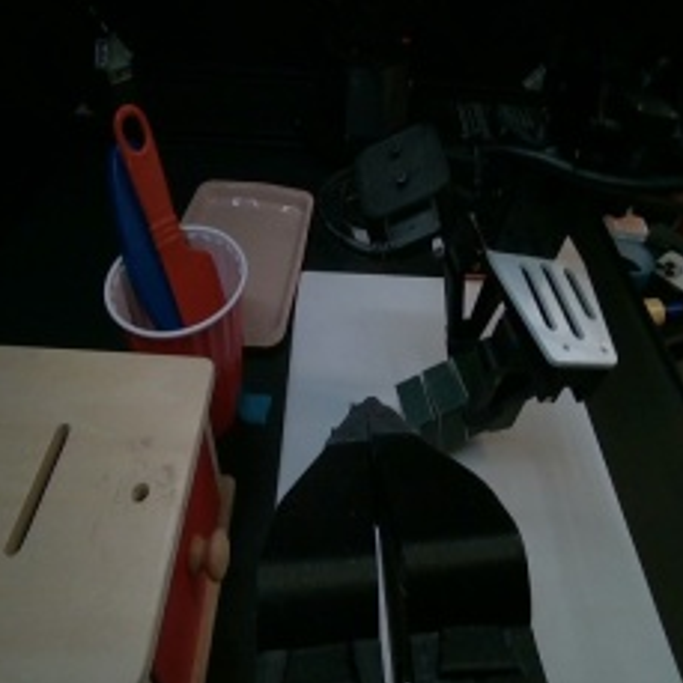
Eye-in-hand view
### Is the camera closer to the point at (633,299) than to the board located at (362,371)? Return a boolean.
False

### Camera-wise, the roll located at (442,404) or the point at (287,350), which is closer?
The roll located at (442,404).

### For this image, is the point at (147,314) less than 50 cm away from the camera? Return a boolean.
True

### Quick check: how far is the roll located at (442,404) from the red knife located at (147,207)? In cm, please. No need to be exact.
20 cm.

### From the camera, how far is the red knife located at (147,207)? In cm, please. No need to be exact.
28 cm.

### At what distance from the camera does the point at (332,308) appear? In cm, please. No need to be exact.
44 cm.

